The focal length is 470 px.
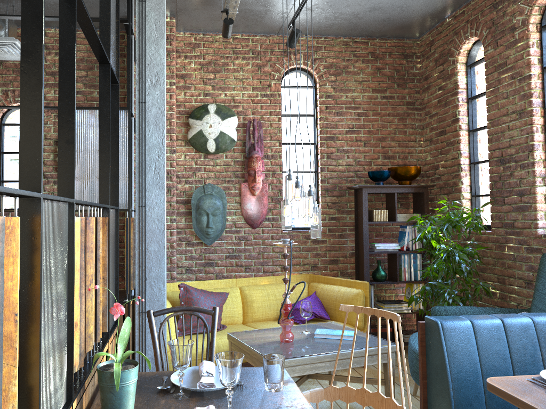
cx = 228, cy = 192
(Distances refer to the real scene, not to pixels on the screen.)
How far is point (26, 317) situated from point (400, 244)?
14.4 feet

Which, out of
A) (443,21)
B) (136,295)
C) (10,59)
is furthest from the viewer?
(443,21)

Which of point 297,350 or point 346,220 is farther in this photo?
point 346,220

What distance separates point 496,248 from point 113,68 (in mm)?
3435

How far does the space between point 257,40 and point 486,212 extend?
9.26ft

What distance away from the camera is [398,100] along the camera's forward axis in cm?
515

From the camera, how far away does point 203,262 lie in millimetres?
4823

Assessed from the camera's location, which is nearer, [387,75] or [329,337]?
[329,337]

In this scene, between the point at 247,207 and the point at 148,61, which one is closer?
the point at 148,61

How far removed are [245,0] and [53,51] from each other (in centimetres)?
202

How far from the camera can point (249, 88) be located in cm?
497

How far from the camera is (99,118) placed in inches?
84.8

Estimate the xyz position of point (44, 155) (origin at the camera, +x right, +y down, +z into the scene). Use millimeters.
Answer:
(-1845, -368, 4712)

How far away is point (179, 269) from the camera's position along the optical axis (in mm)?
4793

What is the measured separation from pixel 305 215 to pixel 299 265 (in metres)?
1.73

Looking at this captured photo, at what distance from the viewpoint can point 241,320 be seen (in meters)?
4.41

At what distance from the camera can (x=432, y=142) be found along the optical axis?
4921 mm

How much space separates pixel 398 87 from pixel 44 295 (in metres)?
4.82

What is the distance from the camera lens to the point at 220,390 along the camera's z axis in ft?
5.70

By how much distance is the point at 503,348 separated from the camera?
94.1 inches

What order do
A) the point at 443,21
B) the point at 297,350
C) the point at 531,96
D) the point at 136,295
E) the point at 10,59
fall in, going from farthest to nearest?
the point at 443,21
the point at 10,59
the point at 531,96
the point at 136,295
the point at 297,350

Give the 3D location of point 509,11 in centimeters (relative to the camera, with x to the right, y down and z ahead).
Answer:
(225, -145, 377)

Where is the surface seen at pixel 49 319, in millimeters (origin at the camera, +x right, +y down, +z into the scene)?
(-457, 327, 1204)
